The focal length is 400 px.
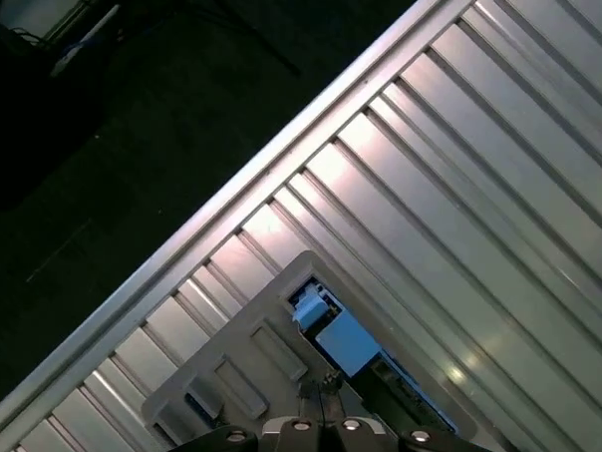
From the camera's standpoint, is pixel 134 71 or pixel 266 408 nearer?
pixel 266 408

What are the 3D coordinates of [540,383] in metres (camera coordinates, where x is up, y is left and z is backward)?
(-0.138, -0.211, -0.344)

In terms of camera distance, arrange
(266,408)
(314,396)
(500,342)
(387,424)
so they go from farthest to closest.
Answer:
(500,342) → (266,408) → (387,424) → (314,396)

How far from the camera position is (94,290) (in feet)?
3.723

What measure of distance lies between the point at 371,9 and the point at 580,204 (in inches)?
42.28

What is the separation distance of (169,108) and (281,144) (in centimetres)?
93.2

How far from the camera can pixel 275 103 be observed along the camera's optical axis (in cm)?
117.2

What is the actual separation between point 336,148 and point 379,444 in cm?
28.4

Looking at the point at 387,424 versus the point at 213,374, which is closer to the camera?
the point at 387,424

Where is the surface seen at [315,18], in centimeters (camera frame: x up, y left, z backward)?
(62.6, -4.3, -120.5)

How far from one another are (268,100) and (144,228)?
526 millimetres

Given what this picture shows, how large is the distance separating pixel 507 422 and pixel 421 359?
94mm

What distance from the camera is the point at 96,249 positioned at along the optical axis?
3.737 feet

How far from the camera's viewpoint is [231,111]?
3.833ft

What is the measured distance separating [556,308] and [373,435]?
0.314 m

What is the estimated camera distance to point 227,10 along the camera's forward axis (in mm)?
1126

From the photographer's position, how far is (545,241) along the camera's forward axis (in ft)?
1.153

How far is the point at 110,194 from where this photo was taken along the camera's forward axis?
3.766ft

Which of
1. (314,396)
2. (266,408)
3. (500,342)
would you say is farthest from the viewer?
(500,342)

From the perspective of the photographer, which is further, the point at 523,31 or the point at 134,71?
the point at 134,71

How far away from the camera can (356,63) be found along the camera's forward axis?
0.361m

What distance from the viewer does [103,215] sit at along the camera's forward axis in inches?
45.04

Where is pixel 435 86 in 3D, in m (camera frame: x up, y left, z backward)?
(0.126, -0.121, -0.362)
